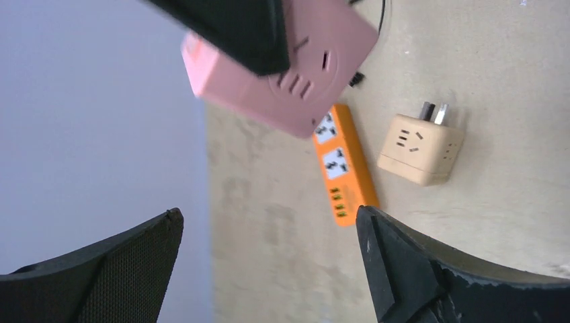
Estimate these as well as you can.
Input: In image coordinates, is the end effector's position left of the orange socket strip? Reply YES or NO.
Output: YES
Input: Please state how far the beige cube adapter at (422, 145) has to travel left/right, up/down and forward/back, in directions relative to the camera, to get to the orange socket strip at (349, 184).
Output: left by 0.049 metres; down by 0.043 metres; forward by 0.090 metres
